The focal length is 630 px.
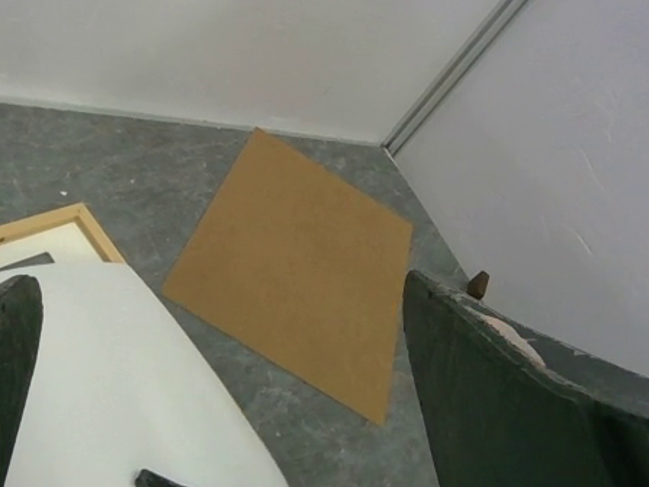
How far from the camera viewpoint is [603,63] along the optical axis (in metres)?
0.940

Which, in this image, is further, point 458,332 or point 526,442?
point 458,332

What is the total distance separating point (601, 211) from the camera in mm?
946

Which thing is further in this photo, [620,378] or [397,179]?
[397,179]

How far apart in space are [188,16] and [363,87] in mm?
362

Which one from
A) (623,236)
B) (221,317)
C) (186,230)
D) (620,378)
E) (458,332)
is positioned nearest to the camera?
(620,378)

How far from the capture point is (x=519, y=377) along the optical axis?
0.312ft

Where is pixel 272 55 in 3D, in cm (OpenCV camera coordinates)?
(-7.9, -27.8, 91.8)

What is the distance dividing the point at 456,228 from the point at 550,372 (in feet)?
3.454

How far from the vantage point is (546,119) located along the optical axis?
3.296 feet

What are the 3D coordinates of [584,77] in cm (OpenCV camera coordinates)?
(37.1, -24.2, 96.2)

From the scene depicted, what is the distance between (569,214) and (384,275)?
288 mm

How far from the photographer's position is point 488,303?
1.076 meters

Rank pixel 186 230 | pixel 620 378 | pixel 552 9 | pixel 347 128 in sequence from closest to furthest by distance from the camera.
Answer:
pixel 620 378 → pixel 186 230 → pixel 552 9 → pixel 347 128

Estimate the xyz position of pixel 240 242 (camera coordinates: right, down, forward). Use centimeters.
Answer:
(-11.2, -0.2, 82.0)

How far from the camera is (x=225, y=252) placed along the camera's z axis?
0.794m

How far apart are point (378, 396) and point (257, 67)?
1.621 ft

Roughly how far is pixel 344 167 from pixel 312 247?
9.08 inches

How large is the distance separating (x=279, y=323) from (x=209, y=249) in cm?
12.6

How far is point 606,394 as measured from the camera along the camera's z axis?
8.5 centimetres

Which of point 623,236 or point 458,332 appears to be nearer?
point 458,332

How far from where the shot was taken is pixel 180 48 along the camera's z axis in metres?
0.834

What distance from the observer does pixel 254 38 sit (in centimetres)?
87.8
